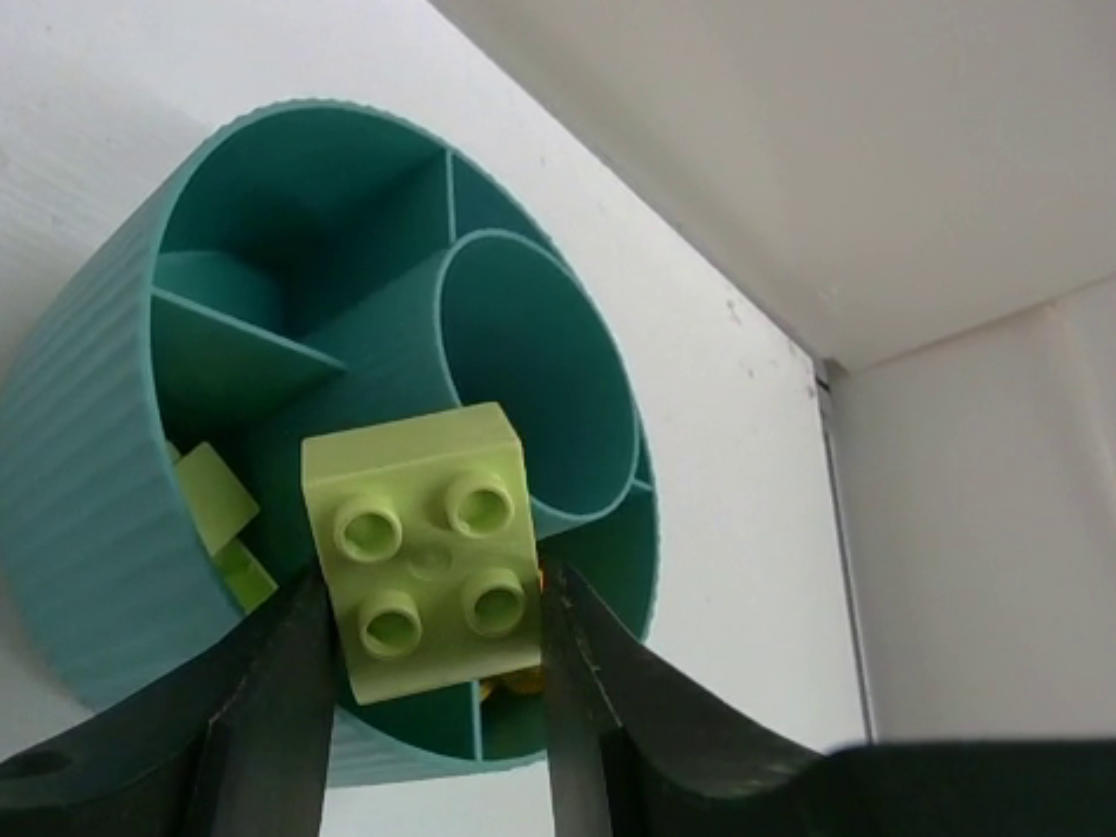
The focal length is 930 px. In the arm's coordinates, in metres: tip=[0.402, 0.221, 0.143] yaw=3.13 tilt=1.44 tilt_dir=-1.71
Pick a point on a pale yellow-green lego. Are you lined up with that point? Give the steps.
Pale yellow-green lego: at (419, 516)
Spot straight below the gripper: (442, 583)
Error right in the picture ≈ -0.015 m
Error up in the picture ≈ 0.003 m
Picture right, in the arm's axes = (cos(yaw), sin(yaw)) = (cos(3.13), sin(3.13)) = (-1.000, 0.012)
Picture up, in the arm's axes = (-sin(yaw), cos(yaw)) = (-0.012, -1.000)
Move = error right * picture right + error up * picture up = -0.015 * (-1.000, 0.012) + 0.003 * (-0.012, -1.000) = (0.015, -0.003) m
New position = tip + move = (0.402, 0.221) + (0.015, -0.003) = (0.417, 0.218) m
Length of the move = sqrt(0.015^2 + (-0.003)^2) = 0.015 m
Lined up (within 0.02 m)? 0.015 < 0.02, so yes
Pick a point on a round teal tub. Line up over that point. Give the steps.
Round teal tub: at (325, 273)
Spot straight below the gripper: (442, 583)
Error right in the picture ≈ 0.018 m (measured parallel to the ground, though from here the point appears left of the landing spot)
Error up in the picture ≈ 0.120 m
Picture right, in the arm's axes = (cos(yaw), sin(yaw)) = (cos(3.13), sin(3.13)) = (-1.000, 0.012)
Picture up, in the arm's axes = (-sin(yaw), cos(yaw)) = (-0.012, -1.000)
Move = error right * picture right + error up * picture up = 0.018 * (-1.000, 0.012) + 0.120 * (-0.012, -1.000) = (-0.019, -0.120) m
New position = tip + move = (0.402, 0.221) + (-0.019, -0.120) = (0.383, 0.101) m
Length of the move = sqrt((-0.019)^2 + (-0.120)^2) = 0.121 m
Lined up to begin with (within 0.02 m)? 0.121 >= 0.02, so no
